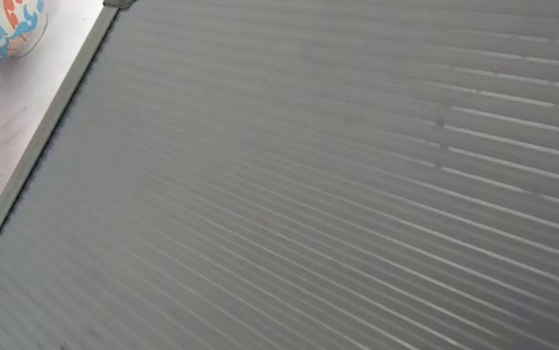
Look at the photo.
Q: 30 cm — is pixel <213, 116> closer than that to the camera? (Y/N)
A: Y
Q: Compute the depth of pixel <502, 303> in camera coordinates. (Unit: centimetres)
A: It's roughly 9.4 cm from the lens.
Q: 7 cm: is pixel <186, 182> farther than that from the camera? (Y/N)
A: Y
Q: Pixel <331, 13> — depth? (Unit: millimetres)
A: Depth: 155 mm.
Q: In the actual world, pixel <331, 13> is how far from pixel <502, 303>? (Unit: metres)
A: Approximately 0.102 m.
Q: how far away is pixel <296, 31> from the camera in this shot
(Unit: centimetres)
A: Estimated at 15.9 cm.
